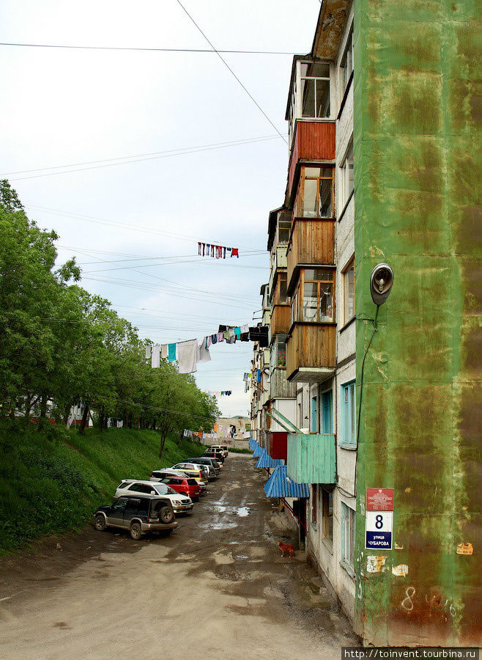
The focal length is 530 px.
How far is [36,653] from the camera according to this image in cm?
929

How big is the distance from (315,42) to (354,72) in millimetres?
3047

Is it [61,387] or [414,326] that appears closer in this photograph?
[414,326]

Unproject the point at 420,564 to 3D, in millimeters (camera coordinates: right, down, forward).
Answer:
(3383, 4421, 10086)

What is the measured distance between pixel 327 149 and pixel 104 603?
12892 mm

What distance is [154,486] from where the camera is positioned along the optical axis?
83.4 feet

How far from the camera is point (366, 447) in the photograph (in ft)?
34.0

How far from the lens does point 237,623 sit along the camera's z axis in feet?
36.9

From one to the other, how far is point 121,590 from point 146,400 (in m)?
39.4

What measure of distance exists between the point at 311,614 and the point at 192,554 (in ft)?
25.5

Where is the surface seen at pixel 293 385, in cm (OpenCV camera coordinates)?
(243, 257, 2477)

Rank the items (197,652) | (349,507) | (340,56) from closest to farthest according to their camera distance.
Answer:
(197,652), (349,507), (340,56)

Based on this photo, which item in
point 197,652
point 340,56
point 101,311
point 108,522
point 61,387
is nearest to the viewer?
point 197,652

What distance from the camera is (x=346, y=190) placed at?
541 inches

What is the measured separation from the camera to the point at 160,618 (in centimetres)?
1156

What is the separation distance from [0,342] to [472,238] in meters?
13.2

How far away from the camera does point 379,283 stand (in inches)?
402

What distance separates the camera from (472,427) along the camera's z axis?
412 inches

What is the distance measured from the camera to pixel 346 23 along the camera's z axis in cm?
1344

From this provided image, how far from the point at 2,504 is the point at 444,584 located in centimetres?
1560

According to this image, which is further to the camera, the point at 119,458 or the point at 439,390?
the point at 119,458

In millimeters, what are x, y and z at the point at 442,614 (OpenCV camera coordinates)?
(3753, 5279, 9930)
